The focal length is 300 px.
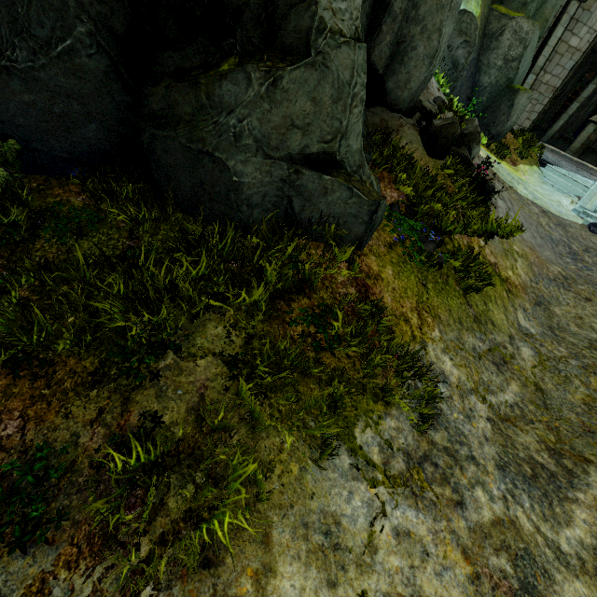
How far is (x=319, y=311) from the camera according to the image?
3383 millimetres

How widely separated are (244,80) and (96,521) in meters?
3.72

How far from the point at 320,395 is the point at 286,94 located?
9.68 feet

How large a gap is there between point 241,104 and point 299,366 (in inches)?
105

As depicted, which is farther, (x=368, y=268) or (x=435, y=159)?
(x=435, y=159)

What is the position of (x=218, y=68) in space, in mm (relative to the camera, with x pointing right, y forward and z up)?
(-883, 3307, 2547)

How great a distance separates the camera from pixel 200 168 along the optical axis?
133 inches

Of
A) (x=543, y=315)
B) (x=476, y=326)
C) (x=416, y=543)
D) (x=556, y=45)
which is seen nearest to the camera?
(x=416, y=543)

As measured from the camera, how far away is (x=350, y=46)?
116 inches

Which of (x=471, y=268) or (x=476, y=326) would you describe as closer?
(x=476, y=326)

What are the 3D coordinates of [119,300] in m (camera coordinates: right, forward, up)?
(-1.70, 2.83, -0.02)

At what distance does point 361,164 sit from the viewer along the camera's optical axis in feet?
13.0

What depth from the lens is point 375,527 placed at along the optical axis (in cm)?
224

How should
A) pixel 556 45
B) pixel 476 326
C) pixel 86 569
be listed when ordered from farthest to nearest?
pixel 556 45 → pixel 476 326 → pixel 86 569

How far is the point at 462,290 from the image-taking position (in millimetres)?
5043

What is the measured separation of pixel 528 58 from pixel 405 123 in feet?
37.7

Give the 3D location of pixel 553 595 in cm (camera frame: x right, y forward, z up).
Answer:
(202, 237, -236)

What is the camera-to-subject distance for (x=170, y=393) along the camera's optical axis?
93.6 inches

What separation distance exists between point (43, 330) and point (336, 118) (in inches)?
137

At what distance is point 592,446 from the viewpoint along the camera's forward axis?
386cm

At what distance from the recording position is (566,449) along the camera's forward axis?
3.78m

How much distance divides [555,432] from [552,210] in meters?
10.6

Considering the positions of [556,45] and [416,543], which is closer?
[416,543]
